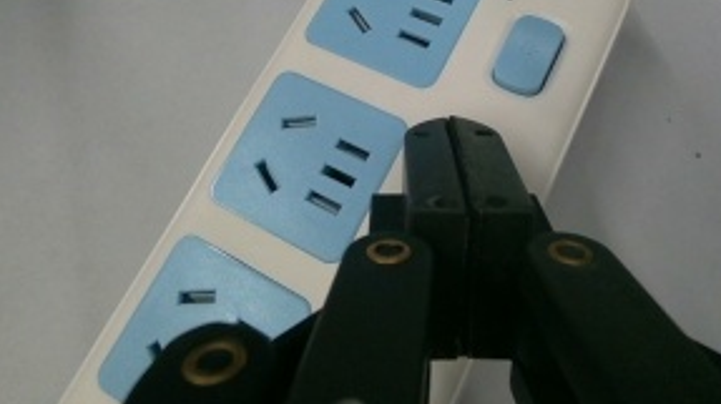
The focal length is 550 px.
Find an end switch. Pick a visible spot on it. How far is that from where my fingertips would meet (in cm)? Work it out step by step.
Where the fingertips would meet: at (434, 154), depth ≈ 11.2 cm
End switch: at (528, 53), depth ≈ 11.8 cm
Ahead = object depth − fingertip depth = 11.8 − 11.2 = 0.6 cm
Right of the fingertips ≈ 2.1 cm
Down from the fingertips ≈ -2.1 cm
Total distance = √(ahead² + right² + down²) = √(0.6² + 2.1² + (-2.1)²) = 3.0 cm
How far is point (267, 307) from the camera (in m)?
0.108
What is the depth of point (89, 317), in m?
0.144
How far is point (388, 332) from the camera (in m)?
0.054
